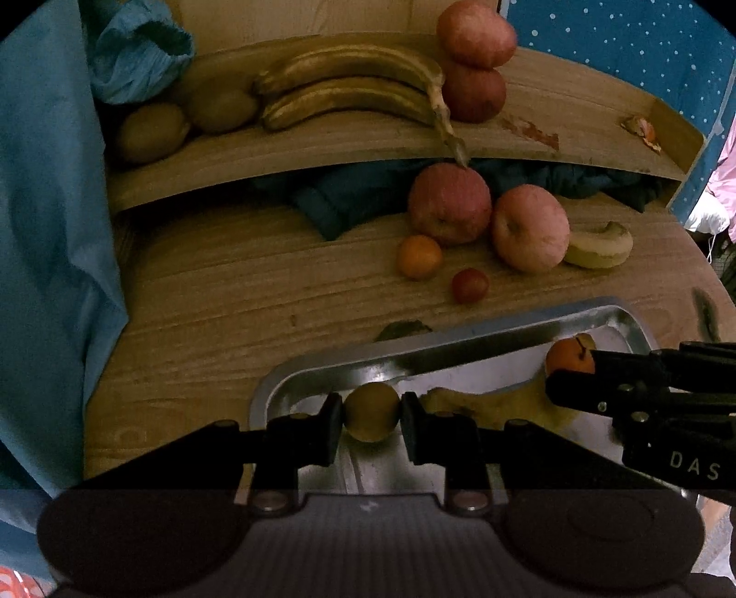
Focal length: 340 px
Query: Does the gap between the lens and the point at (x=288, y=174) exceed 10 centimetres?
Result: Yes
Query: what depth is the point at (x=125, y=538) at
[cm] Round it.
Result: Its depth is about 4 centimetres.
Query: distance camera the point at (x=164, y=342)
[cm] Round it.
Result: Approximately 20 centimetres.
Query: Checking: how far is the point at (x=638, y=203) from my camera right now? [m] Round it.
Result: About 0.31 metres from the camera.
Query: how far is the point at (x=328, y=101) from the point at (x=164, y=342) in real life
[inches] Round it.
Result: roughly 9 inches
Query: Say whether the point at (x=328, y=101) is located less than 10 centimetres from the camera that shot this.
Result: No
